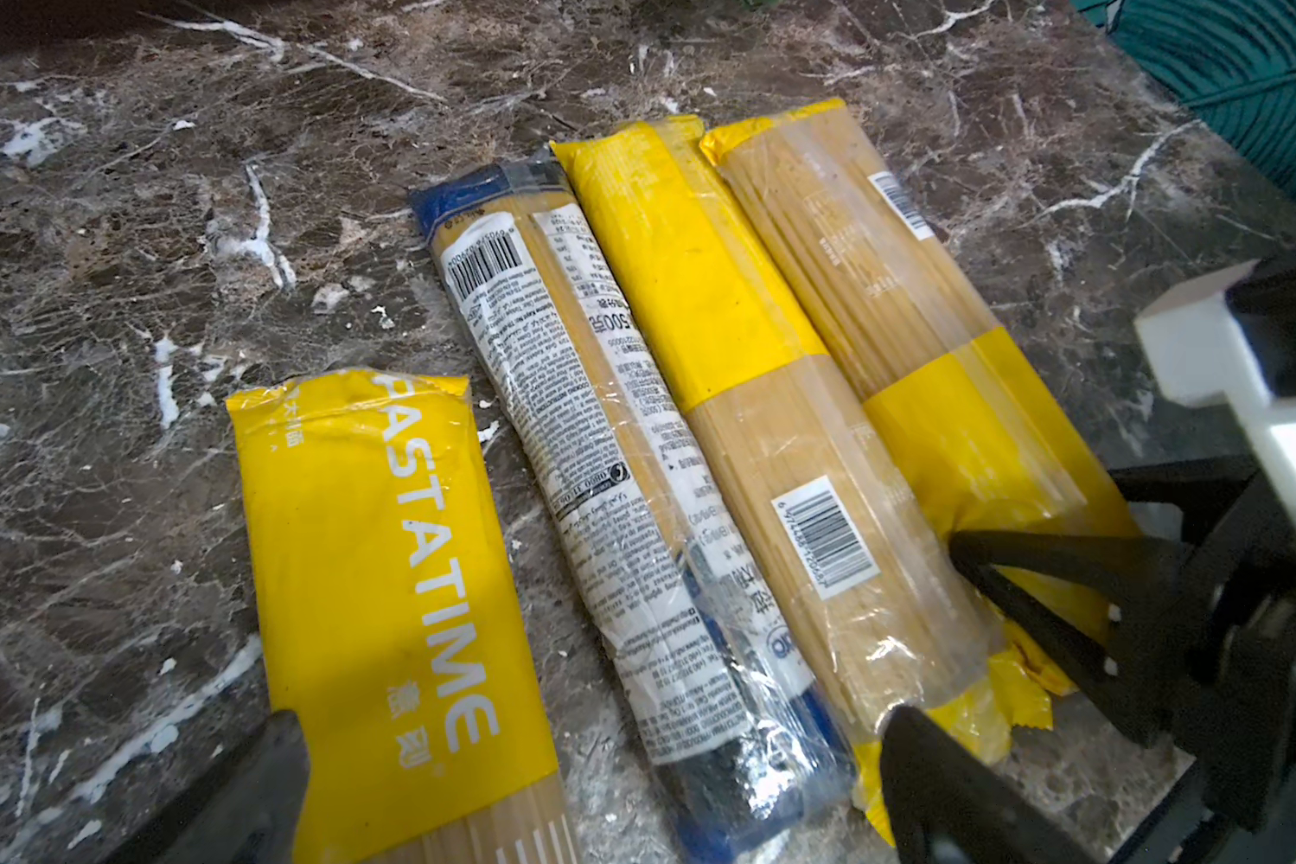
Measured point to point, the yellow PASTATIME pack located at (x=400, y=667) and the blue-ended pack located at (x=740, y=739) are 0.108 meters apart.
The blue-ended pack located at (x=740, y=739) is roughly 0.060 meters across.
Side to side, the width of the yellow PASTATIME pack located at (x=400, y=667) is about 0.081 meters.
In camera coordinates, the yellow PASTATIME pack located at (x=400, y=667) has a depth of 0.182 meters.
